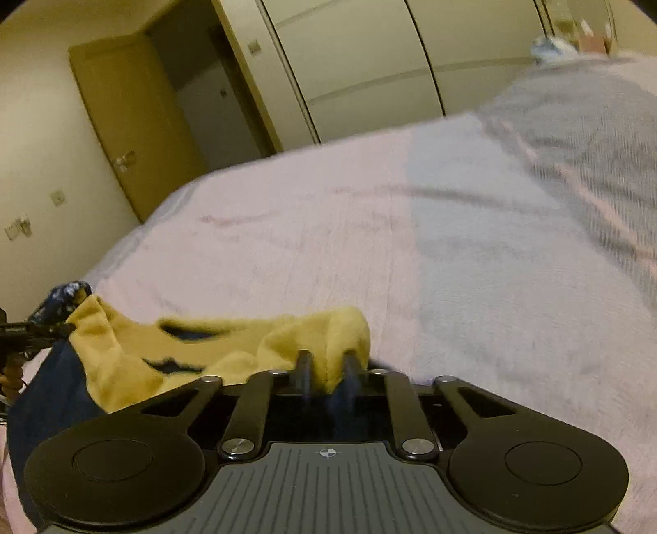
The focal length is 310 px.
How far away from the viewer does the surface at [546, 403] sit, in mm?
Roughly 159 mm.

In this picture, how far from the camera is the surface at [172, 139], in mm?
About 1968 mm.

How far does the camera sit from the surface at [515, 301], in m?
The surface at [515, 301] sits about 0.241 m away.

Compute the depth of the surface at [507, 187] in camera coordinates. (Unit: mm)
397 mm or so.

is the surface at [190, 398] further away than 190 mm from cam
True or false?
false

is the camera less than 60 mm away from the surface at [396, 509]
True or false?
true

